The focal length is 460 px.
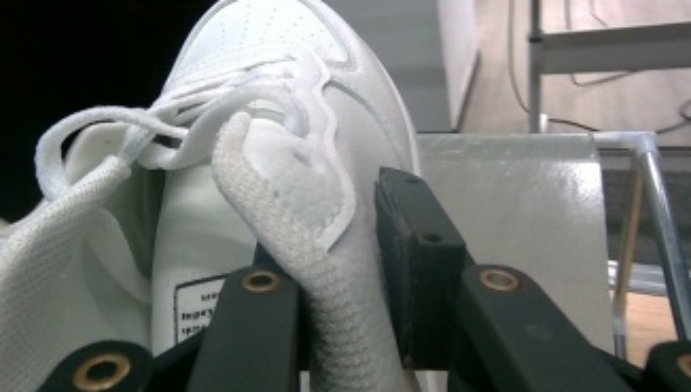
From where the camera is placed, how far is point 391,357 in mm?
78

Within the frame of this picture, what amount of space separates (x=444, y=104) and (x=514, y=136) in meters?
1.46

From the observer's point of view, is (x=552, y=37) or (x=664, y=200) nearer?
(x=664, y=200)

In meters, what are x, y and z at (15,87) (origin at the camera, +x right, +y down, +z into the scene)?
(-0.805, -0.264, 1.056)

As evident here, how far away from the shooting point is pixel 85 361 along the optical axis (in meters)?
0.06

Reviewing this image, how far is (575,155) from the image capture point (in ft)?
1.03

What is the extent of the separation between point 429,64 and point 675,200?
0.86 m

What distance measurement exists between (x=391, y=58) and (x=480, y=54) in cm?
91.5

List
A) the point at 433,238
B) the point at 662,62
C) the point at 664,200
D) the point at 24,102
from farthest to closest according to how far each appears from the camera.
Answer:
the point at 662,62 → the point at 24,102 → the point at 664,200 → the point at 433,238

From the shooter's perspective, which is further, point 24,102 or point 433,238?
point 24,102

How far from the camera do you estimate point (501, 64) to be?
90.32 inches

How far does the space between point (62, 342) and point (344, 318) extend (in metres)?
0.06

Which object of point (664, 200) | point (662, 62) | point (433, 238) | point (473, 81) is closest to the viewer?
point (433, 238)

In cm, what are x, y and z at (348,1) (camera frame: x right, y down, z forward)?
(1.0, -68.2, 158.8)

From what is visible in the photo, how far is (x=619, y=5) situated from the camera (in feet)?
7.34

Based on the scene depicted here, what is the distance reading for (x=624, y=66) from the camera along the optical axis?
1526 mm

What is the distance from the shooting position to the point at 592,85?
193.8 centimetres

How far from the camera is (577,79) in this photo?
6.538 ft

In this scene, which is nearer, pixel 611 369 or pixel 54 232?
pixel 611 369

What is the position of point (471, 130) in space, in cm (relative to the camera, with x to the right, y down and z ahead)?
(51.1, -27.0, 191.3)

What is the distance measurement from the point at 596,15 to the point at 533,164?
2.26m

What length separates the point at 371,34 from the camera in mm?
1649

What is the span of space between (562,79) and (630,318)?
72.63 inches
